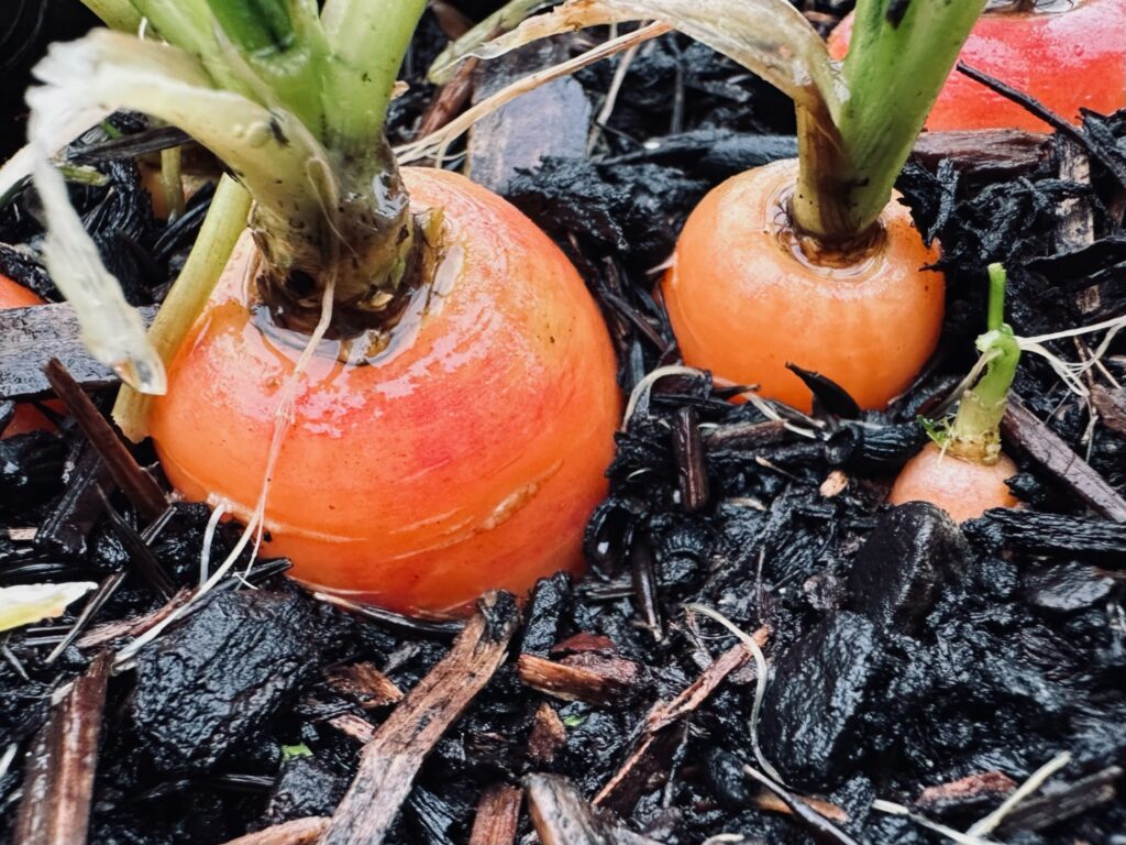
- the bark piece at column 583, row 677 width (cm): 0.4
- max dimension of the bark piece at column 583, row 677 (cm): 1.1
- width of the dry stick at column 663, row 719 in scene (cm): 0.3
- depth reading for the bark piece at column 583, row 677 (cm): 13.1
